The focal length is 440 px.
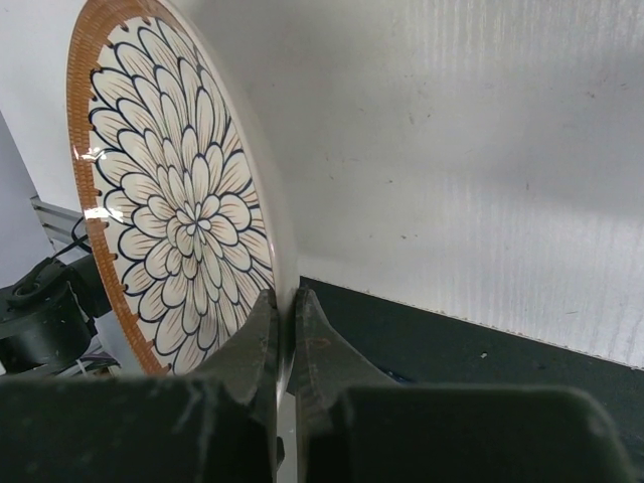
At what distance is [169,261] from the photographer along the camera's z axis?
0.755ft

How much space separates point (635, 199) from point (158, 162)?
0.194 metres

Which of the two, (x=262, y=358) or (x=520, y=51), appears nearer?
(x=262, y=358)

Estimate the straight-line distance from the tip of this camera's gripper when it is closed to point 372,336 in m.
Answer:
0.128

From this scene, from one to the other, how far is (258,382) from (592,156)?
14.1 cm

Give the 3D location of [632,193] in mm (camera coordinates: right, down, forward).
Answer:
(103, -16, 151)

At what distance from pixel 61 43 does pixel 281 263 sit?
36.1 cm

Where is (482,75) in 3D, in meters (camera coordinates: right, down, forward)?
(0.058, -0.061, 0.163)

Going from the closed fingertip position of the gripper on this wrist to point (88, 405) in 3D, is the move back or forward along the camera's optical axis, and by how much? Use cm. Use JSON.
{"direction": "back", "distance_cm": 11.7}

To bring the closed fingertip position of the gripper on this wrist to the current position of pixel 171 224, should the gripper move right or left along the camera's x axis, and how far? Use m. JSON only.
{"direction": "left", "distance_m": 0.067}

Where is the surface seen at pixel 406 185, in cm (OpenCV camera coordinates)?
(3.8, -2.6, 20.4)

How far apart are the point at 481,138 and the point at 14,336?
15.03 inches

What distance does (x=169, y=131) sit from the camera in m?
0.191

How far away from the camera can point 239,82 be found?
9.54 inches

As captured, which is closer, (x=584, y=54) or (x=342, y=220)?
(x=584, y=54)

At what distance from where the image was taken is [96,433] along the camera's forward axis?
0.030 meters

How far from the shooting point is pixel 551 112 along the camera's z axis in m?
0.155

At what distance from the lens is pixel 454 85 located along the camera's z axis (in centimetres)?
17.1

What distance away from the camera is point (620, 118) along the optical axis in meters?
0.144

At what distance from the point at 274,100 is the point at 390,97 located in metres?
0.071

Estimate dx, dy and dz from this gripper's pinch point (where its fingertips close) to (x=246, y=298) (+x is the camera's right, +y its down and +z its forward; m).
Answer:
(-0.022, 0.005, 0.038)

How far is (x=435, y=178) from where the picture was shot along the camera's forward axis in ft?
0.635

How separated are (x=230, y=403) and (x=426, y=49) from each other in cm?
16.7

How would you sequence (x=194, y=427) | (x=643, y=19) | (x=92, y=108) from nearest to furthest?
1. (x=194, y=427)
2. (x=643, y=19)
3. (x=92, y=108)

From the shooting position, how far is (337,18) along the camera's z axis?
189mm

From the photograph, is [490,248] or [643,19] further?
[490,248]

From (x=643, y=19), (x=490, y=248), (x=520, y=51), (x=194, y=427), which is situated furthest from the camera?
(x=490, y=248)
